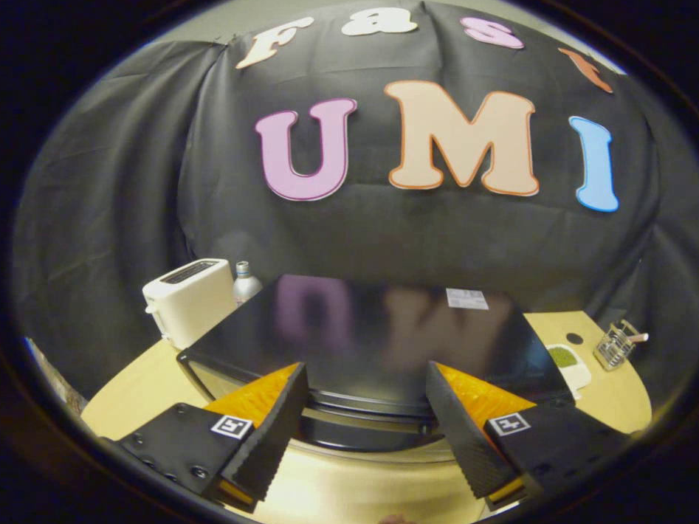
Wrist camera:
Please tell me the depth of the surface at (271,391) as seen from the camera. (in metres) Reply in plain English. The estimated depth of the surface at (271,391) from the camera is 0.100m.
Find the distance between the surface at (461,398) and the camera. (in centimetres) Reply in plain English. The distance between the lens and the surface at (461,398) is 8.6cm.
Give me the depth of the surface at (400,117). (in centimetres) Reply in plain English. Relative to the camera, the surface at (400,117) sits at a depth of 45.8cm.
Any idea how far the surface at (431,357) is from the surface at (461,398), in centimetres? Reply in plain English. The distance separating the surface at (431,357) and the surface at (461,398) is roughly 8.7cm.
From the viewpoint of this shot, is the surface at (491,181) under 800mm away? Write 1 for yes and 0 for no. 1
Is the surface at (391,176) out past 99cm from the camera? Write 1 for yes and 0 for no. 0
